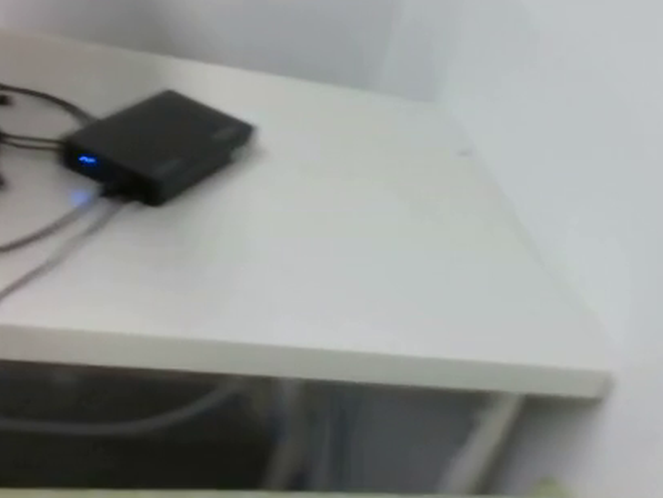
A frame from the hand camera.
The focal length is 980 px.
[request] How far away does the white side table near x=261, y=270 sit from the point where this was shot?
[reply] Somewhere near 35.9 inches.
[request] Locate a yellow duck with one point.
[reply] I can't see the yellow duck here.
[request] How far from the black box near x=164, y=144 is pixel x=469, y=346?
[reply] They're about 14.7 inches apart.
